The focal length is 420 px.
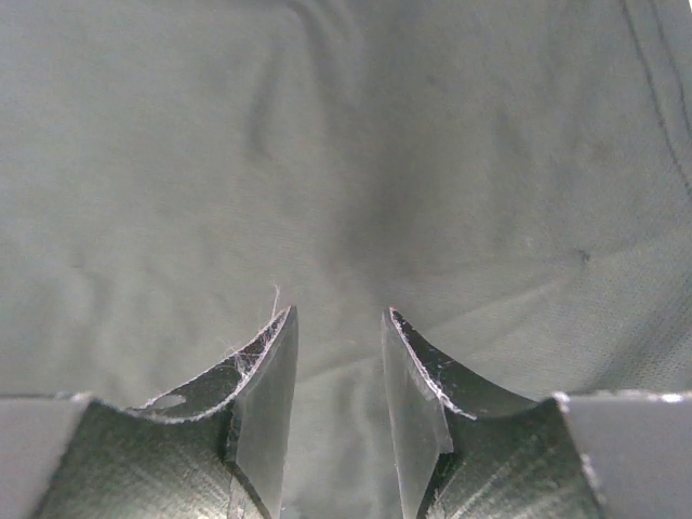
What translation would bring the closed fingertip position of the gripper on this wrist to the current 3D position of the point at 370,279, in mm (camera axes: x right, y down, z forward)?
(13, -13, 22)

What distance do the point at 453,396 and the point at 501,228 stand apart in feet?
0.312

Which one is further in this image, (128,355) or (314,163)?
(128,355)

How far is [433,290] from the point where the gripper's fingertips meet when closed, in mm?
43

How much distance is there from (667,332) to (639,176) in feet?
0.204

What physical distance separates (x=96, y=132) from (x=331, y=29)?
10.2 cm

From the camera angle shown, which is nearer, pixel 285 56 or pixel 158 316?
pixel 285 56

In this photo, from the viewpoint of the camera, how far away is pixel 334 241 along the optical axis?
0.167 m

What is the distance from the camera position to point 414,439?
3.29 inches

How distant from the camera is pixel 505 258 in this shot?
15.9 cm

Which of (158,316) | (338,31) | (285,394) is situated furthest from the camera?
(158,316)

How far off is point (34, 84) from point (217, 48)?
0.079 m

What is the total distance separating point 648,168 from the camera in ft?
0.456

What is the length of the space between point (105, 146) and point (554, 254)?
18.0cm

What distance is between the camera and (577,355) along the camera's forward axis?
0.552ft

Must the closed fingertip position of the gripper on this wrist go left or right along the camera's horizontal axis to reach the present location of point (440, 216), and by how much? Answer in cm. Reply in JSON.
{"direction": "right", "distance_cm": 3.8}

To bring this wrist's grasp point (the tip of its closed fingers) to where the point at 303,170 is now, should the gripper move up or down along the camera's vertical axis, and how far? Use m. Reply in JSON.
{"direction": "up", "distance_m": 0.055}

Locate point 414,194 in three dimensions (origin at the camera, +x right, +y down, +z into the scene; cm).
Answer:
(2.6, -2.4, 15.5)

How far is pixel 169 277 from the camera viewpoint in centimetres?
18.7

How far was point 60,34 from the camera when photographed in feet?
0.510

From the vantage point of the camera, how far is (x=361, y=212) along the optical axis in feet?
0.529

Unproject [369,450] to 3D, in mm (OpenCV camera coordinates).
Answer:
(12, 92, 205)

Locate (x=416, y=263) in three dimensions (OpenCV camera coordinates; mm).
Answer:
(28, 1, 165)

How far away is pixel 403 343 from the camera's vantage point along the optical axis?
0.109 m

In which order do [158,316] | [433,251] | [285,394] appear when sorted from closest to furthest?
[285,394] → [433,251] → [158,316]

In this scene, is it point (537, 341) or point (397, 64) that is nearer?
point (397, 64)

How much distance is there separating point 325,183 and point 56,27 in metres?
0.115
